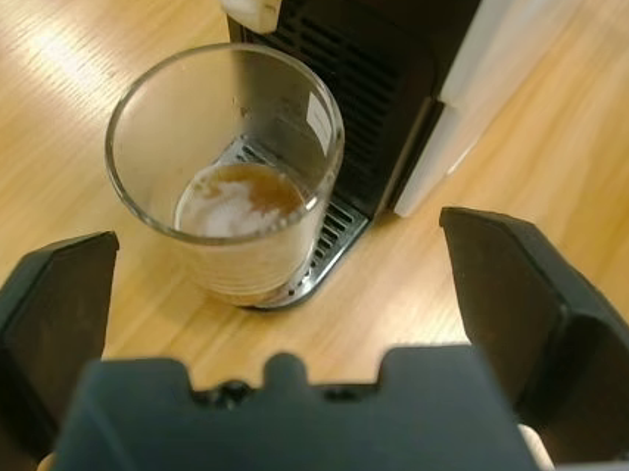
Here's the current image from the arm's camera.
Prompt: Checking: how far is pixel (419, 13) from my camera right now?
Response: Looks like 4.8 inches.

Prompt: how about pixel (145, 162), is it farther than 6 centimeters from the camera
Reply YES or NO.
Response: YES.

